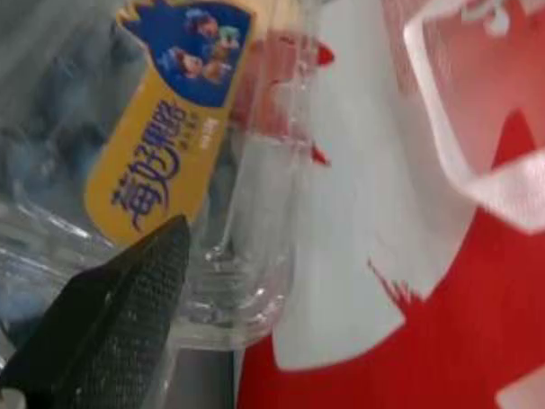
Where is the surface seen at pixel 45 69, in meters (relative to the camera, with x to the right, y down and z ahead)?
(-0.091, -0.041, 0.189)

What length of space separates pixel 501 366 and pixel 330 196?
0.12 m

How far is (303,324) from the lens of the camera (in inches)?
9.84

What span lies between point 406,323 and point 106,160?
5.95 inches

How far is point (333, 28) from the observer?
12.58 inches

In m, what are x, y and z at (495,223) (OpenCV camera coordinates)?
(0.112, 0.007, 0.210)

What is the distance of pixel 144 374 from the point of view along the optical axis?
0.318 feet

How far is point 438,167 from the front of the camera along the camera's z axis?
0.23m

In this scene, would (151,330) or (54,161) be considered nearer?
(151,330)

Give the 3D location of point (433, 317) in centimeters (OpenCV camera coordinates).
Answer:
(8.1, 4.3, 21.5)

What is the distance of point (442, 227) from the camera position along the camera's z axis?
22.4cm

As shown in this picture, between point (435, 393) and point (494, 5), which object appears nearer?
point (435, 393)

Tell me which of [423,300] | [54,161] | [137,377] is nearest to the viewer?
[137,377]

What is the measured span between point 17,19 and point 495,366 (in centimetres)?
23.5

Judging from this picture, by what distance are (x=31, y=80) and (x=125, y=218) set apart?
0.06 meters

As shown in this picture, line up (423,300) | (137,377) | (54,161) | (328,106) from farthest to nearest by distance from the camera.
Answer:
(328,106)
(423,300)
(54,161)
(137,377)

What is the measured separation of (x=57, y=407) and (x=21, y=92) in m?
0.14

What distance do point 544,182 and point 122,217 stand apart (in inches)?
6.70

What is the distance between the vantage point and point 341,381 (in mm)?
230

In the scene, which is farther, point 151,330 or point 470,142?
point 470,142

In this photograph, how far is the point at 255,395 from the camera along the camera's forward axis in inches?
9.99

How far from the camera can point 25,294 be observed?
0.16 metres

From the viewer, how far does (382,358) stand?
22.2 cm
